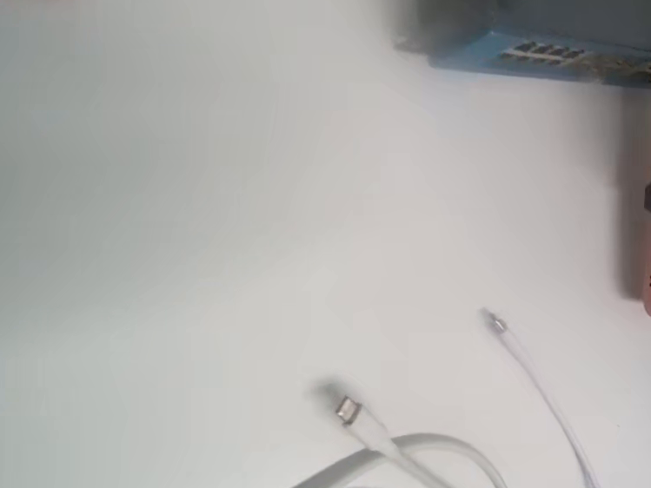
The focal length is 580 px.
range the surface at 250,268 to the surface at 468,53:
142 millimetres
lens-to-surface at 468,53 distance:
273 millimetres
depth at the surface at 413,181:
269 millimetres
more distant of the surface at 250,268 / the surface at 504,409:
the surface at 504,409
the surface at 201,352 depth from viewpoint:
212 millimetres
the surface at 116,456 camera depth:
195 millimetres
